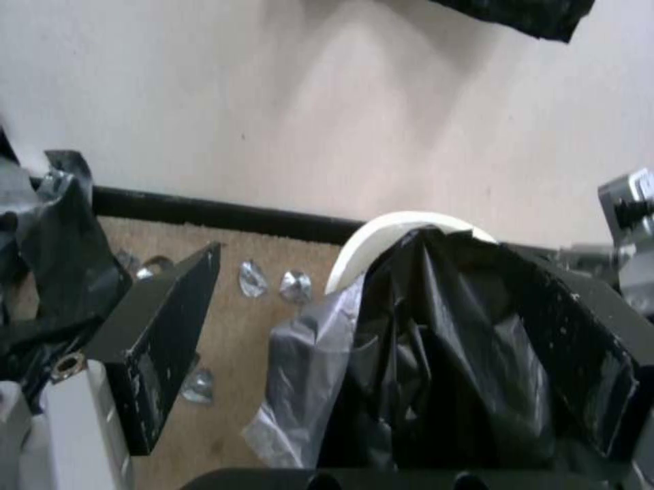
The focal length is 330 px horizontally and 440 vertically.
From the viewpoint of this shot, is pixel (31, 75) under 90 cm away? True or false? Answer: true
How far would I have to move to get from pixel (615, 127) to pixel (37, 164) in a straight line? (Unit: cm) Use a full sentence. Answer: The distance separating pixel (615, 127) and pixel (37, 164) is roughly 96.7 cm.
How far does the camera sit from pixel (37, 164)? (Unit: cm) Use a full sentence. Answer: Seen from the camera, pixel (37, 164) lies at a depth of 54.6 cm.
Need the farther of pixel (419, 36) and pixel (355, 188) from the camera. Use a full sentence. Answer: Of pixel (419, 36) and pixel (355, 188), the more remote from the camera is pixel (355, 188).
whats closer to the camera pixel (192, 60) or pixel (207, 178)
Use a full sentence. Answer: Of pixel (192, 60) and pixel (207, 178), the shallower in depth is pixel (192, 60).
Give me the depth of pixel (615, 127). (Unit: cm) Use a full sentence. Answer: The distance between the lens and pixel (615, 127) is 55.4 cm.
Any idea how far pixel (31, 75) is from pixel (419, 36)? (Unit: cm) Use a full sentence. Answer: The 3D distance between pixel (31, 75) and pixel (419, 36) comes to 54.4 cm.
